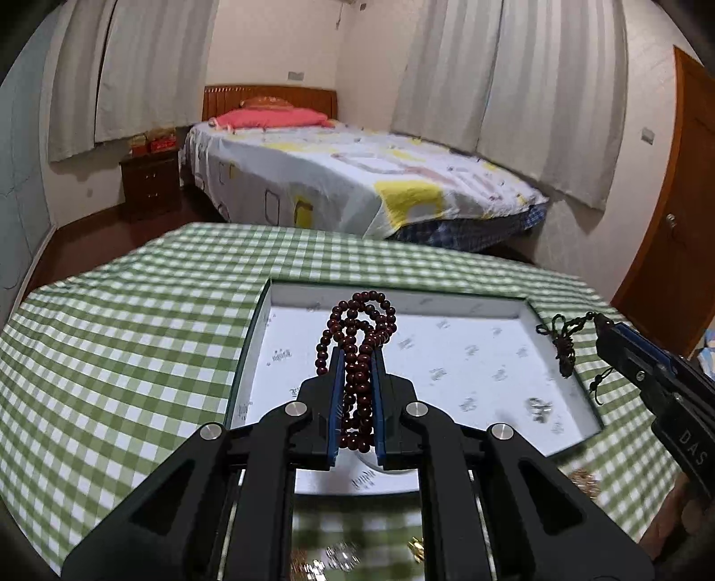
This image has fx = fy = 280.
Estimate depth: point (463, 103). Approximately 144.3 centimetres
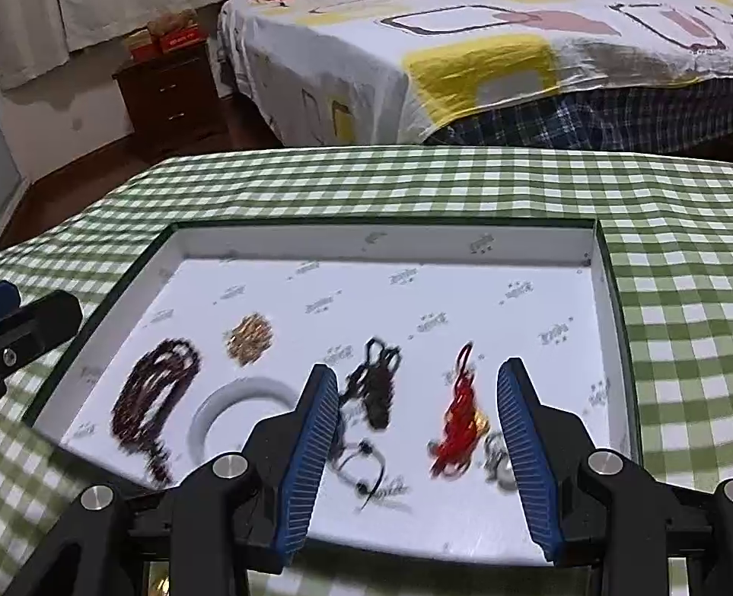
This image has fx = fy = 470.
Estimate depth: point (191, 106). Approximately 197.8 centimetres
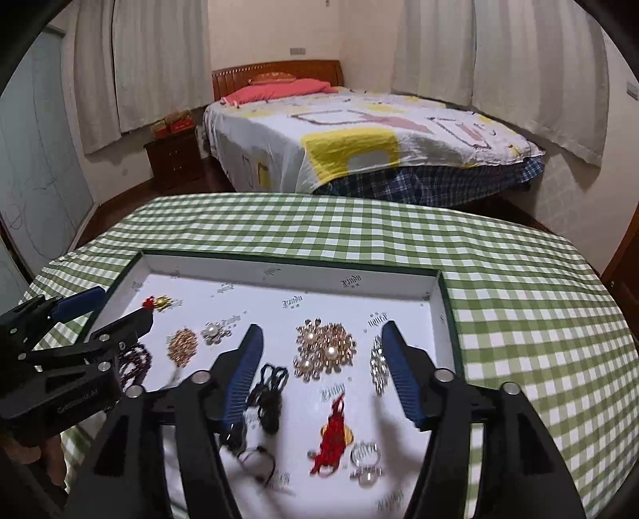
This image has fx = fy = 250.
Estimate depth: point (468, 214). Approximately 36.5 centimetres
